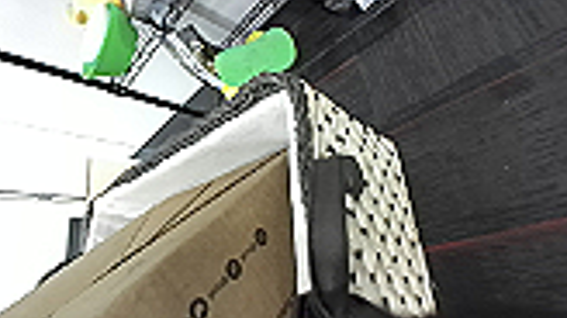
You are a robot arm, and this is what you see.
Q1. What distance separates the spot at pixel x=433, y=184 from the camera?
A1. 76.1 cm.

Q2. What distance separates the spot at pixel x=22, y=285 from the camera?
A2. 240.0 cm.

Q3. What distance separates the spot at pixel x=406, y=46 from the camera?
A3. 87.9 cm.

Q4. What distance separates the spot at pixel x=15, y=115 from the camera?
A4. 142.1 cm.

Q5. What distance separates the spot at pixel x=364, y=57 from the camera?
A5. 97.2 cm.

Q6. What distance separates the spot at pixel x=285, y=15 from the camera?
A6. 114.1 cm.

